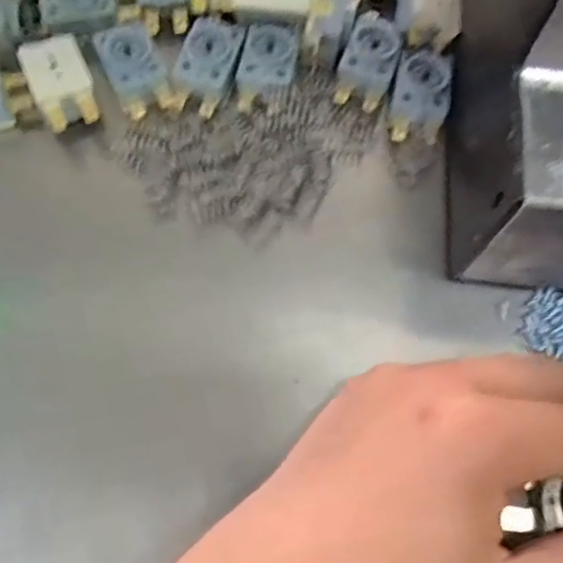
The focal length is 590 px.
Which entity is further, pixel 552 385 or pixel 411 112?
pixel 411 112

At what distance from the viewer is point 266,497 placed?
0.206 metres

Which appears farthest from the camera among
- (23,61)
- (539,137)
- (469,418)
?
(23,61)

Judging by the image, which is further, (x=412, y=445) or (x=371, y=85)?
(x=371, y=85)

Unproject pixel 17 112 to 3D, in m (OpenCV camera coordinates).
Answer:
(-0.132, -0.084, 0.296)

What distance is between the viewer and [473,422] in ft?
0.571

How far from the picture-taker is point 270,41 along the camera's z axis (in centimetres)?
29.0

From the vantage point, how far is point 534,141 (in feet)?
0.665

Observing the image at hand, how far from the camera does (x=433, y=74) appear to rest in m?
0.288

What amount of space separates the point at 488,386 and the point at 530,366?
0.074 feet

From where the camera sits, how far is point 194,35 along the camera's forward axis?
291mm

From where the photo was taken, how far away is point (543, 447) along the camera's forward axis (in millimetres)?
174

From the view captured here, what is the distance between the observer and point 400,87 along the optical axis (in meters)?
0.287

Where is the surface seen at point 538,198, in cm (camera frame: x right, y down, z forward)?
(8.5, -2.8, 19.7)

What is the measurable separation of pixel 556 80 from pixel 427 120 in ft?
0.256

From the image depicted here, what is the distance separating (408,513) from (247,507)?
0.060 metres

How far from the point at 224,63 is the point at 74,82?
0.233ft

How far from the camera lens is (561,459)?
174 millimetres

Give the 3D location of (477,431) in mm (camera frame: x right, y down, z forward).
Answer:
(57, 44, 173)

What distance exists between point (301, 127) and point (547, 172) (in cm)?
12.3

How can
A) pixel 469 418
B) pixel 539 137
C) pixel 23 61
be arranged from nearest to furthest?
1. pixel 469 418
2. pixel 539 137
3. pixel 23 61

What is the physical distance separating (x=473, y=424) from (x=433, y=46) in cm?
20.1

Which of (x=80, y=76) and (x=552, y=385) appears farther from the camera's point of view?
(x=80, y=76)
